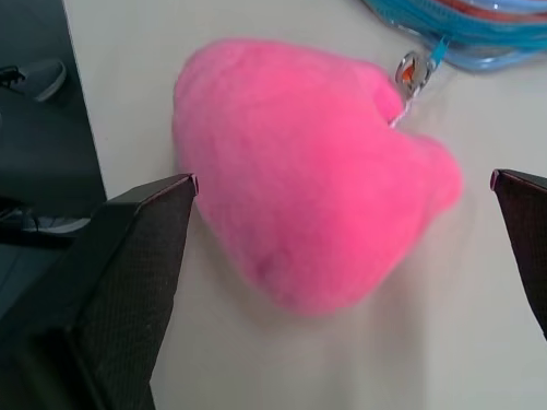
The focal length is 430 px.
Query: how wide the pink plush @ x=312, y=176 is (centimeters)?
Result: 8.9 centimeters
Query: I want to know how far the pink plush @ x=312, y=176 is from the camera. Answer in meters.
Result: 0.109 meters
